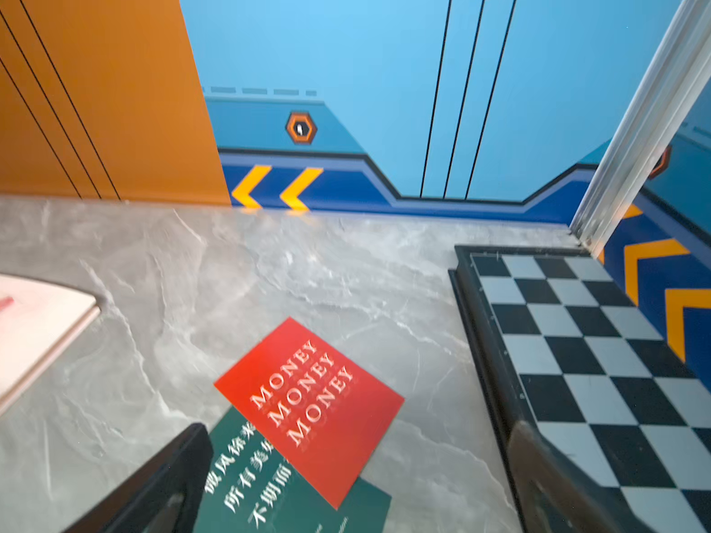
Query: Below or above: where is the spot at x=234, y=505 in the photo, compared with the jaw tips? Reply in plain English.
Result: The spot at x=234, y=505 appears below the jaw tips in the photo.
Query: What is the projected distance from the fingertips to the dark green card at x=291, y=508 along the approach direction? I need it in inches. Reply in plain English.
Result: Looks like 2.1 in.
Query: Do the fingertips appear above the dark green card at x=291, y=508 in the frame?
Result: Yes.
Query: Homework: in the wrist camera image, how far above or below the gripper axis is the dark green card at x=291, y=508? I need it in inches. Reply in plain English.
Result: About 5.6 in down.
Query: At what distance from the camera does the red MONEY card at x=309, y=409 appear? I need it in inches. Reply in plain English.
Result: That's 10.1 in.
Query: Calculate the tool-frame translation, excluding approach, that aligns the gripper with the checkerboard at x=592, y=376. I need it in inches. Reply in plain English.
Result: It's 7.2 in right and 3.7 in down.
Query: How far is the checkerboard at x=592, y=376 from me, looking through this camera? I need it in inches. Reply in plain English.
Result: It's 9.5 in away.
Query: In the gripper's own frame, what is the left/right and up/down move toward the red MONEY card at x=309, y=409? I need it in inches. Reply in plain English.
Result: Shift 1.7 in left and 5.0 in down.
